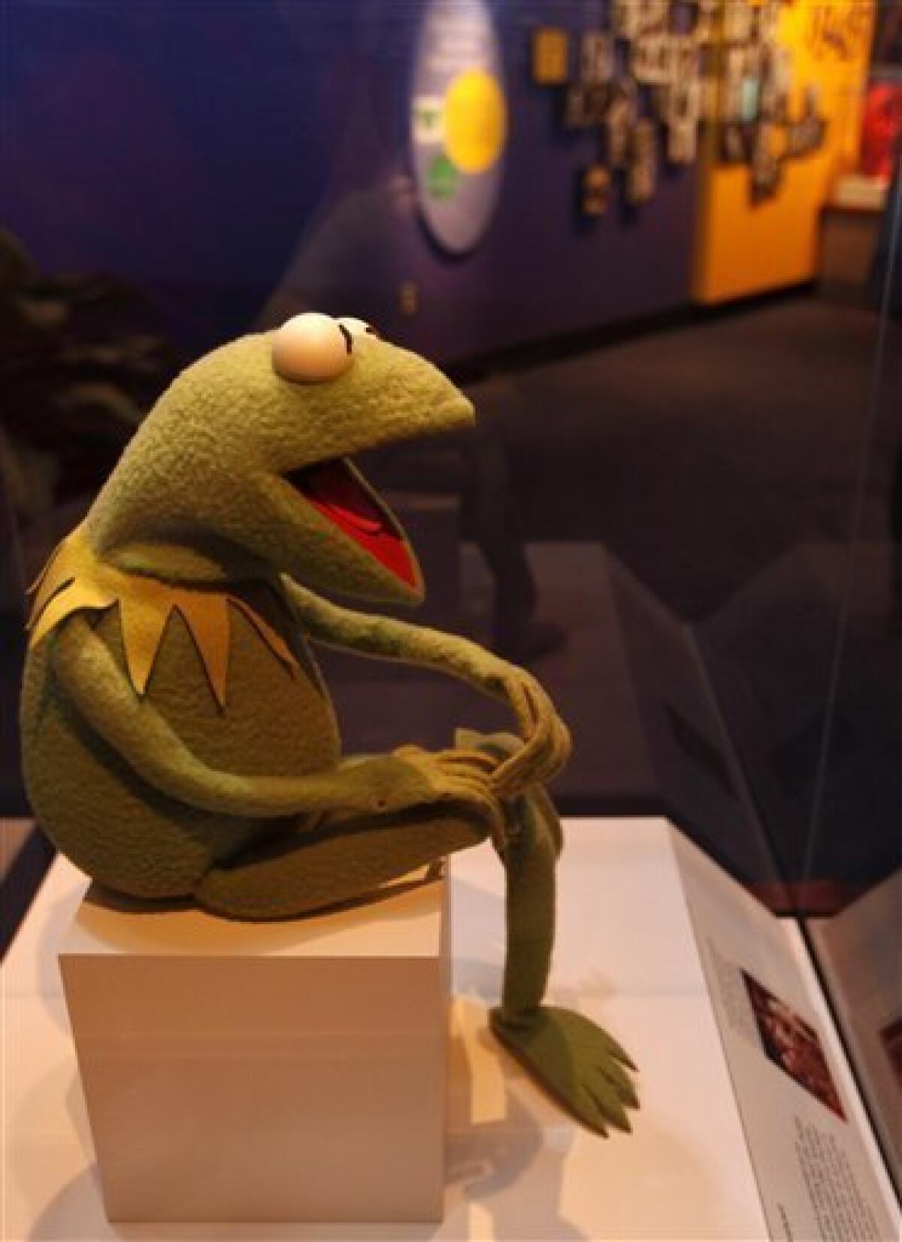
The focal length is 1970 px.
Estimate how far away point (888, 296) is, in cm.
137.7
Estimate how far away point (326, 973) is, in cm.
107.7
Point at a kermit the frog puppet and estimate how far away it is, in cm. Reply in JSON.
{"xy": [246, 686], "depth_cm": 106.1}
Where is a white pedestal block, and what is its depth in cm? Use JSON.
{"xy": [264, 1059], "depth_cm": 110.3}
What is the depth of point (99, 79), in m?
1.269
